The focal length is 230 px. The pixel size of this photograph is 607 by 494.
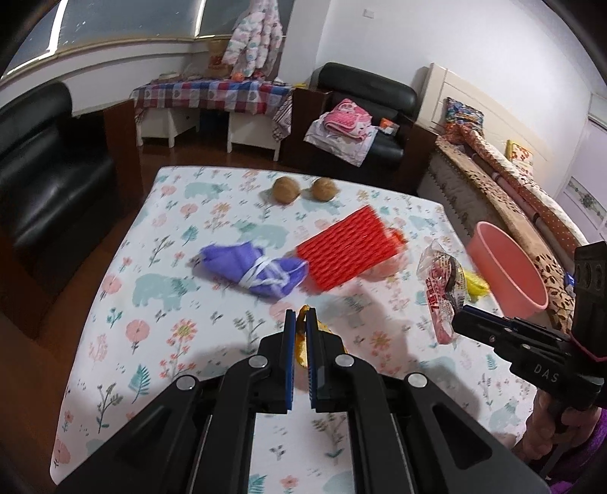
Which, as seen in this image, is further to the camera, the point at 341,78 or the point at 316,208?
the point at 341,78

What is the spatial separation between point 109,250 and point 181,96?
116.4 cm

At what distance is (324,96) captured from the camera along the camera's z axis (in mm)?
1112

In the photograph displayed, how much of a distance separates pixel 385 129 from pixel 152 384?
1725mm

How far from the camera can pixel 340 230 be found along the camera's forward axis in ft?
0.764

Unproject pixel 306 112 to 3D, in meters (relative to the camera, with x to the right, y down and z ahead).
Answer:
(0.029, -0.855, 1.193)

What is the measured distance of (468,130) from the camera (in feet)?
3.802

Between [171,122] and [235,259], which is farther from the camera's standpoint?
[171,122]

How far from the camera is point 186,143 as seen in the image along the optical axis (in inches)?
62.01

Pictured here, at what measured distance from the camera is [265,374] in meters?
0.076

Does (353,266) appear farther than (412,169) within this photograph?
No

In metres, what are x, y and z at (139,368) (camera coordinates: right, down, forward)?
(-0.125, 0.085, 0.134)

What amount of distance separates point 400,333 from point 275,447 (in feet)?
0.508

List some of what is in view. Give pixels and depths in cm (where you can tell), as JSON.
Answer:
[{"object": "purple mask", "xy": [258, 272], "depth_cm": 20.1}, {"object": "yellow fruit peel", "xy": [302, 342]}, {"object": "red foam net", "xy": [347, 247]}, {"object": "bed", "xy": [512, 179]}, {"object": "floral tablecloth", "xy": [152, 304], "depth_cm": 17.5}]

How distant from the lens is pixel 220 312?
18.9 cm

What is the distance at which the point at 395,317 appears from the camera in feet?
0.728

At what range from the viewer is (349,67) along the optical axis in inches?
54.40

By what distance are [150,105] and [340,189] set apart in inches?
70.52
